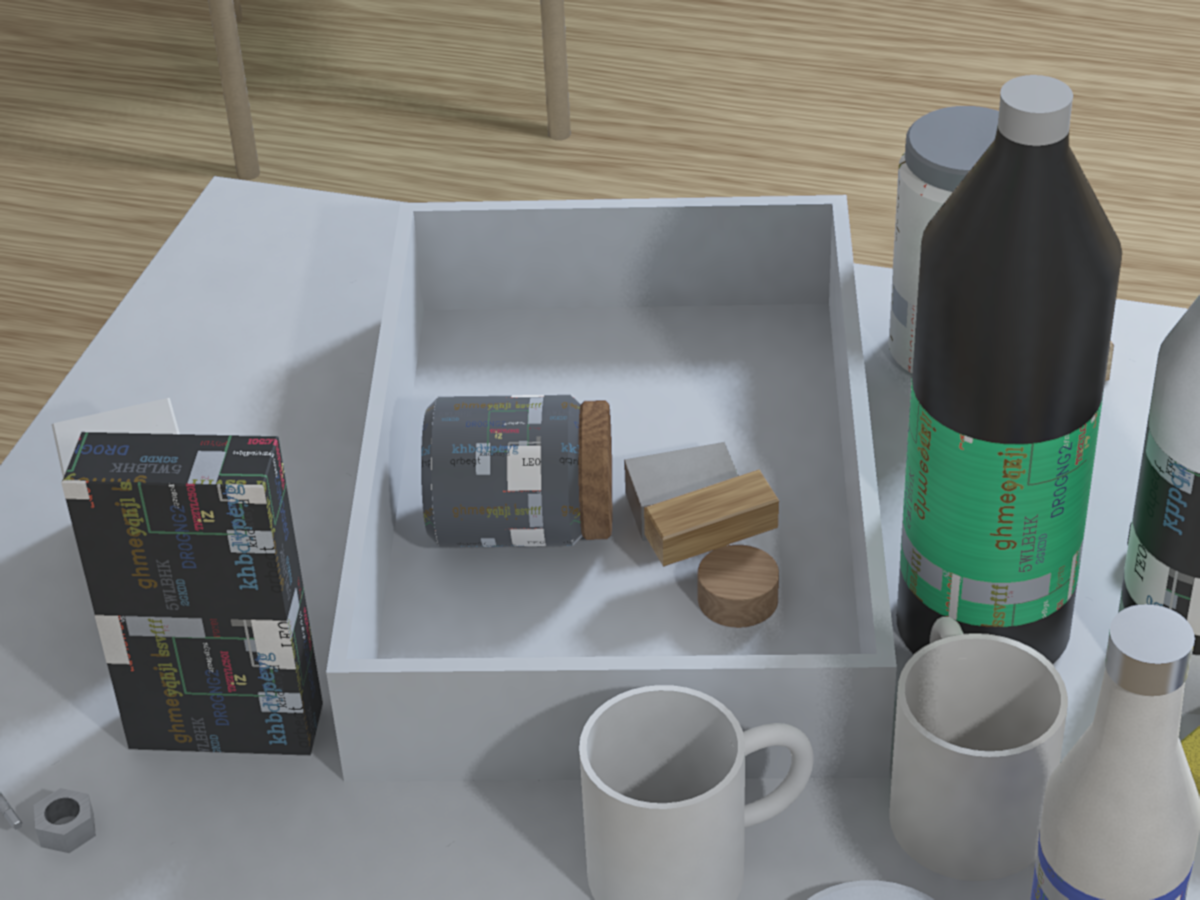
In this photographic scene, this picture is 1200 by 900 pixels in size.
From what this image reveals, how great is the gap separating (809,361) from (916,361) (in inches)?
10.97

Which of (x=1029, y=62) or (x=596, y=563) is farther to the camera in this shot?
(x=1029, y=62)

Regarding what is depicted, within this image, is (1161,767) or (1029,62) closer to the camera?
(1161,767)

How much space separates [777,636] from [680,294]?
28.4 centimetres

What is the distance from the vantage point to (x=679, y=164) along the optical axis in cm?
272.5

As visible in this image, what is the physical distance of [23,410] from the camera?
2.412m

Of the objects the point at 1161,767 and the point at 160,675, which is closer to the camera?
the point at 1161,767

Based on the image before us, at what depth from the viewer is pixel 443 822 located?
1.070 m

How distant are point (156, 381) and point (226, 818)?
345mm

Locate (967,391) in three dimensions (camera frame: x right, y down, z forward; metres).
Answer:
(0.164, -0.026, 1.014)

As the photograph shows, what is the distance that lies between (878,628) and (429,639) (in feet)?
0.790

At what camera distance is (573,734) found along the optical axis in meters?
1.066

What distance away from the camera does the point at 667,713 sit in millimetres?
1022

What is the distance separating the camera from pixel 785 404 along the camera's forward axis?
1291mm

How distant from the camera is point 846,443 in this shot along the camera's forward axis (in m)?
1.224

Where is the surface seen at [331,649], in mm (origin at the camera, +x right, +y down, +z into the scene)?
(-124, 92, 1054)

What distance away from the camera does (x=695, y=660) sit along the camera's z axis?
104.0 centimetres
